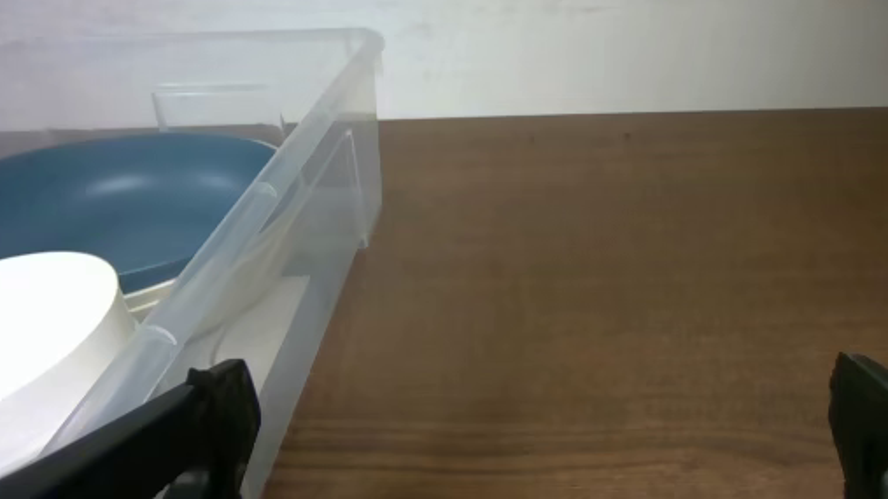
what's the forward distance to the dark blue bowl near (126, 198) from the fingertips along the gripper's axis 29.1 centimetres
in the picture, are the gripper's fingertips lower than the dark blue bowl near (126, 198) yes
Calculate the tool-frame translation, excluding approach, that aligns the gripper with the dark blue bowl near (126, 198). 29.3 centimetres left, 10.9 centimetres down
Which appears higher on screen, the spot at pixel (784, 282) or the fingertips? the spot at pixel (784, 282)
